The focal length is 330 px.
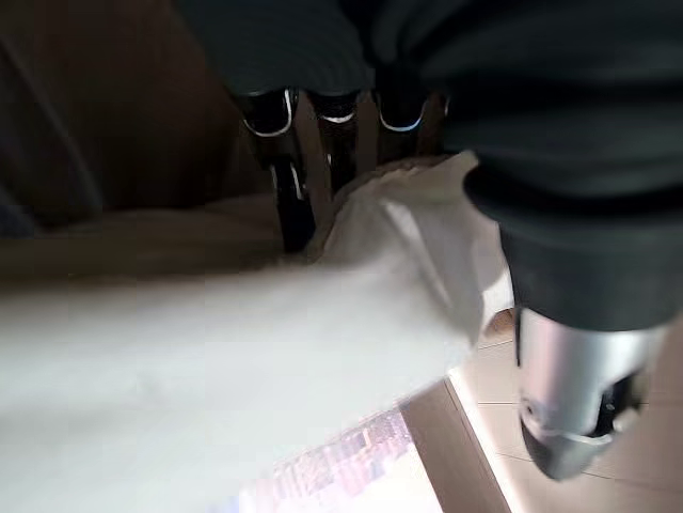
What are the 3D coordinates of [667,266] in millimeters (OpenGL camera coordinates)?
(125, 4, -129)

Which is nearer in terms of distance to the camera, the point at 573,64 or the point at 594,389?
the point at 573,64

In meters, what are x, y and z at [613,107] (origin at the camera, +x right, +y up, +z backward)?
(0.079, 0.050, -0.099)

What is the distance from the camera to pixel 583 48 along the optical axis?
0.096 meters

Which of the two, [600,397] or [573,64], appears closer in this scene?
[573,64]

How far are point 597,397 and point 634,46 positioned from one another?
0.584 feet

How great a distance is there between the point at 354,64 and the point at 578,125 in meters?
0.072

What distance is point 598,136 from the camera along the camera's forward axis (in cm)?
10.3

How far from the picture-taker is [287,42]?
0.107m

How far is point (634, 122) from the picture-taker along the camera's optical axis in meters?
0.099

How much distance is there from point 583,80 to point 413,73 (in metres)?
0.051

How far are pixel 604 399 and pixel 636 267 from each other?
10.7 cm

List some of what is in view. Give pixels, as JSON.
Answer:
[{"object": "cloth", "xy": [212, 352]}]

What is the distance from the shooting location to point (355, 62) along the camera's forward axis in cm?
10.2

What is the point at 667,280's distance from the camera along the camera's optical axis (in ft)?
0.441

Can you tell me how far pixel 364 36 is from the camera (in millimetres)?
95

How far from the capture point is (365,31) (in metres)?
0.094
